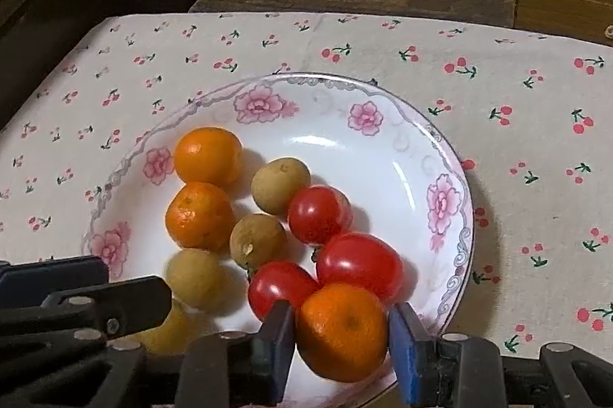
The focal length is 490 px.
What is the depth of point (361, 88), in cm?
24.3
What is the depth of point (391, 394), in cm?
18.9
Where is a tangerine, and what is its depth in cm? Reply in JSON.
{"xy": [197, 219], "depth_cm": 21.5}
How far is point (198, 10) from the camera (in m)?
0.394
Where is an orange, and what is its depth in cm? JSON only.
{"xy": [342, 322], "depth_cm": 13.6}
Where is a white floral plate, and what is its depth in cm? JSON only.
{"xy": [360, 140], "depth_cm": 24.9}
